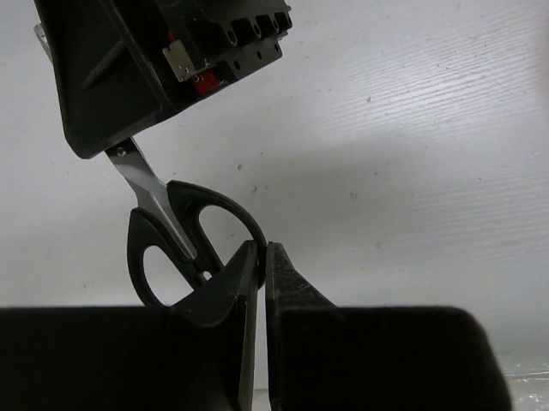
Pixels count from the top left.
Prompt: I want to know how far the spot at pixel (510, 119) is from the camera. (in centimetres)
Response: The spot at pixel (510, 119) sits 25.5 centimetres from the camera.

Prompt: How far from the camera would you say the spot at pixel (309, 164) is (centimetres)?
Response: Seen from the camera, the spot at pixel (309, 164) lies at a depth of 29.8 centimetres.

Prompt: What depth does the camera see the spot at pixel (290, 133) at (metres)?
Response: From where the picture was taken, the spot at pixel (290, 133) is about 0.304 metres away.

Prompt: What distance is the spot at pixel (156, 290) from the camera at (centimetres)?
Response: Along the camera's viewing axis, the spot at pixel (156, 290) is 33.9 centimetres out.

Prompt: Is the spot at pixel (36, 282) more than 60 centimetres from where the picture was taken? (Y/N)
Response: N

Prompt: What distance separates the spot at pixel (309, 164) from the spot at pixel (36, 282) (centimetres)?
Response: The spot at pixel (309, 164) and the spot at pixel (36, 282) sit about 34.2 centimetres from each other.

